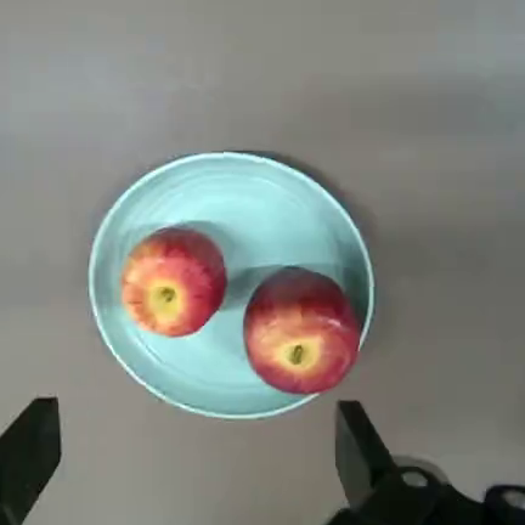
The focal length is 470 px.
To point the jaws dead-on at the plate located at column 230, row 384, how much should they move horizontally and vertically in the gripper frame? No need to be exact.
Right 0.01 meters, down 0.08 meters
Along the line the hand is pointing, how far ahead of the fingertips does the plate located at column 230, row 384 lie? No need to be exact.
About 0.20 meters
